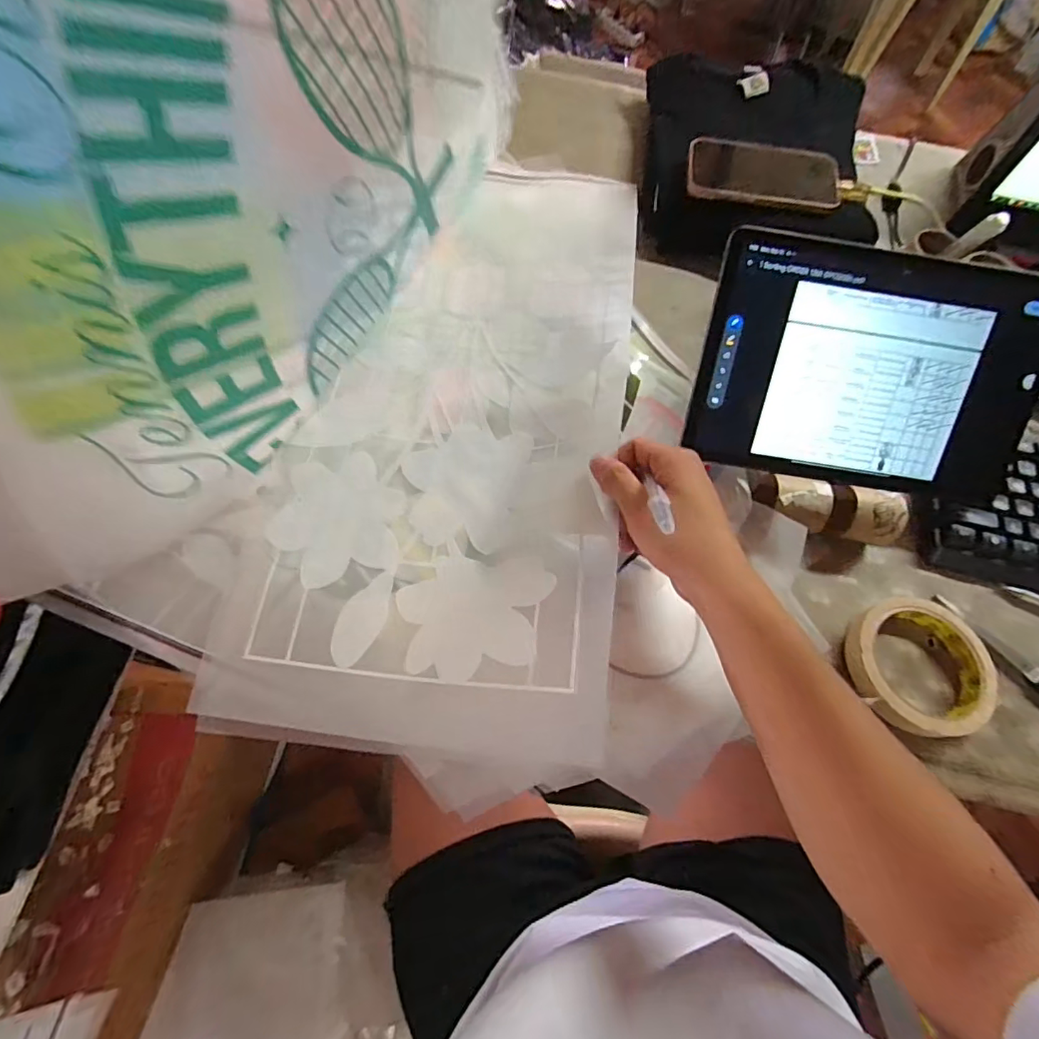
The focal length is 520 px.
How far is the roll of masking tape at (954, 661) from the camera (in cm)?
38.0
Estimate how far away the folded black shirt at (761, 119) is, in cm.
55.9
